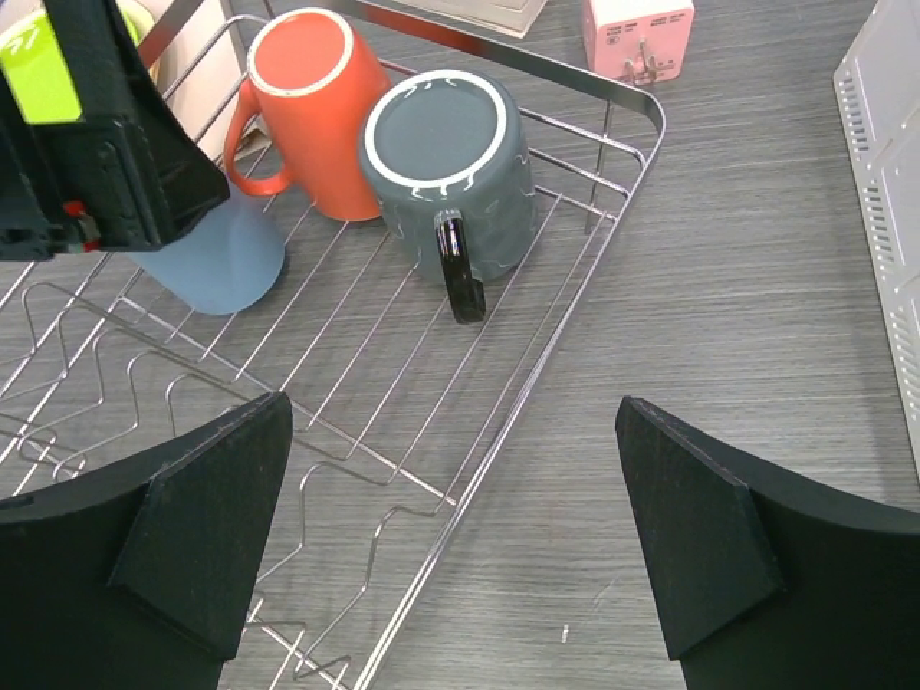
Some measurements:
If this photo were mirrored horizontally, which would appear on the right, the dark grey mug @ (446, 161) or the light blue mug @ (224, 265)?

the light blue mug

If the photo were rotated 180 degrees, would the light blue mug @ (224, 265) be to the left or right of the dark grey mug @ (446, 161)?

right

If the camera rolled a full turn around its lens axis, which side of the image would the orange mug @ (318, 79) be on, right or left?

left

